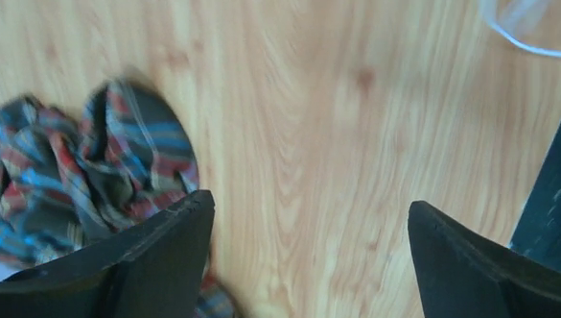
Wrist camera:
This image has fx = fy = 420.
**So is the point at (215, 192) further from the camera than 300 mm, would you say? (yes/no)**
yes

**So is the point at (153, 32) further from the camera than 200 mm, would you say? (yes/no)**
yes

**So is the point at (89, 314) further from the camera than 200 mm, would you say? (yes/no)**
no

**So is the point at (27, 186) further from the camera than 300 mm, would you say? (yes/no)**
yes

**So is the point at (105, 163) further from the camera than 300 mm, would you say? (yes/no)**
yes

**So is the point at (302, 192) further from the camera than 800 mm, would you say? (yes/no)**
no

